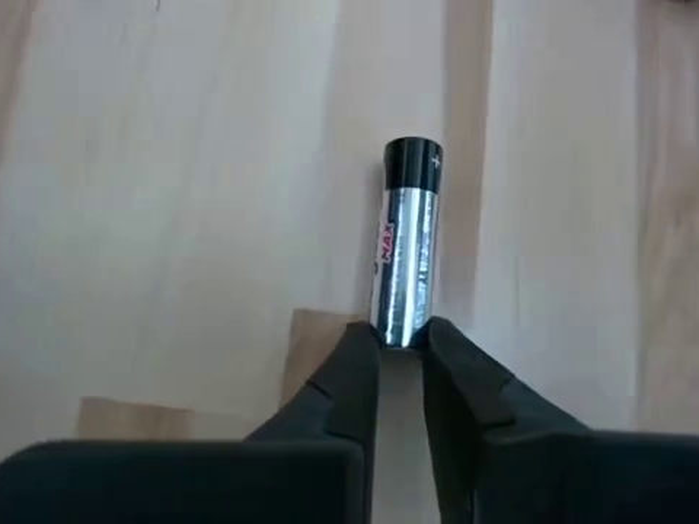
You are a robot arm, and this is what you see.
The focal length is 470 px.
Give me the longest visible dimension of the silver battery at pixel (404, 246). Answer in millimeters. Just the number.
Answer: 45
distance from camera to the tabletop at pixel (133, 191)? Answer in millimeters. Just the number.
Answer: 109
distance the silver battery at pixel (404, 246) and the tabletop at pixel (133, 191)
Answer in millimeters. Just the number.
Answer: 64
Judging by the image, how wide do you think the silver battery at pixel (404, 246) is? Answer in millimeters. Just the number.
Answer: 12
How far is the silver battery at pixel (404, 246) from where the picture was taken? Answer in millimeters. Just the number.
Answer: 98
